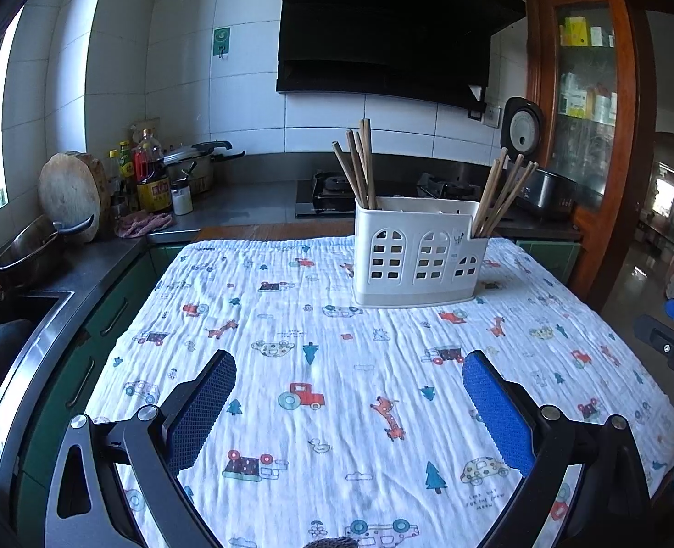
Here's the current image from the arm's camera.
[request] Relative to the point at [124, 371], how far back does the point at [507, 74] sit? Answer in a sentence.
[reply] The point at [507, 74] is more remote from the camera than the point at [124, 371] by 0.678 m.
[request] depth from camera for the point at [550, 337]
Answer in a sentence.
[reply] In this image, the depth of the point at [550, 337] is roughly 0.321 m.
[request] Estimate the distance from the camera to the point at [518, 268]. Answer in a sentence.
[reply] The point at [518, 268] lies at roughly 0.504 m from the camera.
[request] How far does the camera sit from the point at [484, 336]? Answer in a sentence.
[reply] In camera coordinates, the point at [484, 336] has a depth of 0.334 m.
